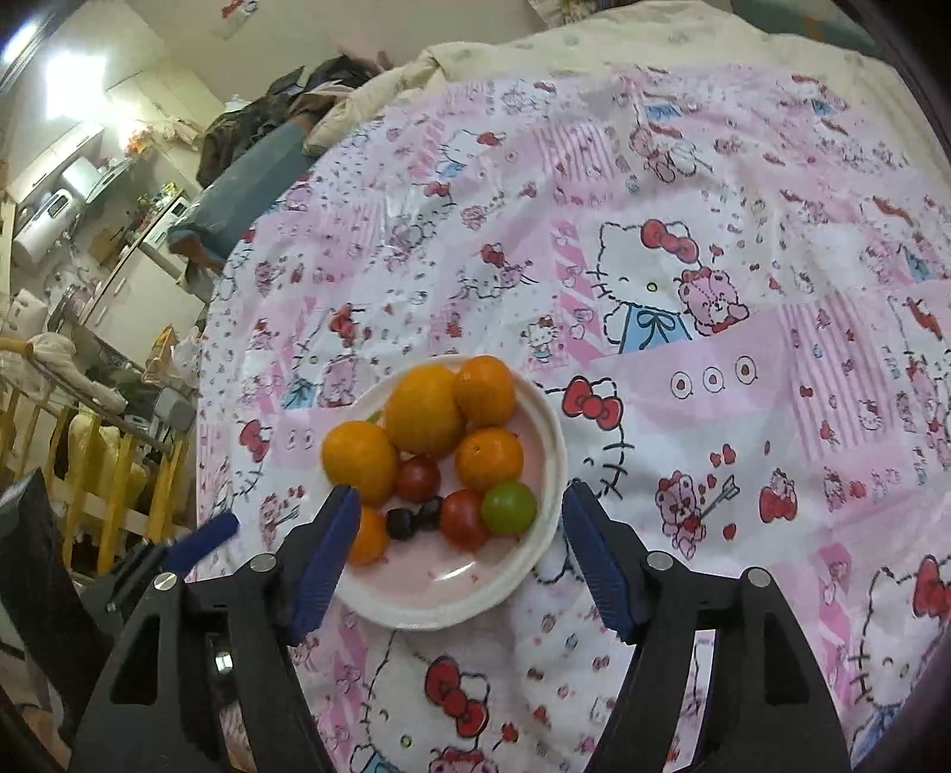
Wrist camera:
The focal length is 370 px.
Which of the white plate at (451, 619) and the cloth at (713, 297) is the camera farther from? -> The cloth
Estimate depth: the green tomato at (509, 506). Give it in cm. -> About 20 cm
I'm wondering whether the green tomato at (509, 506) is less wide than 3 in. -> Yes
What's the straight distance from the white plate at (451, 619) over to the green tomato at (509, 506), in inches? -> About 3 in
